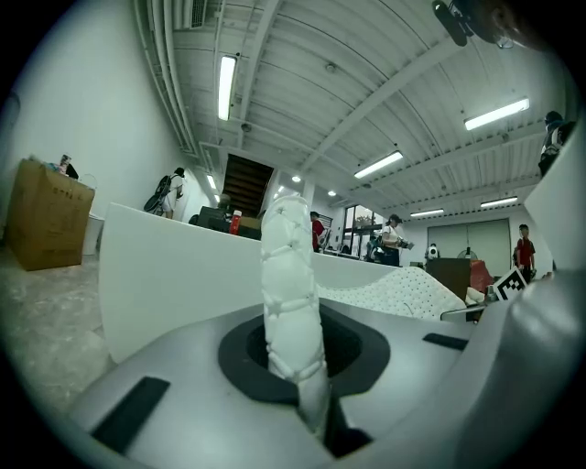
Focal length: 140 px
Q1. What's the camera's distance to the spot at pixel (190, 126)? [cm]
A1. 205.8 cm or so.

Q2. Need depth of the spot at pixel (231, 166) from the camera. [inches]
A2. 133.8 in or so.

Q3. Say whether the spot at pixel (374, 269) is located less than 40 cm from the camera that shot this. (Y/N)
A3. N

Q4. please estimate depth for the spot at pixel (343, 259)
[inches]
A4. 20.0 in from the camera.

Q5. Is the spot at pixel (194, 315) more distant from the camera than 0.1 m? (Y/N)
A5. Y

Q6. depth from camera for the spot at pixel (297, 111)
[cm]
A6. 191.2 cm or so.

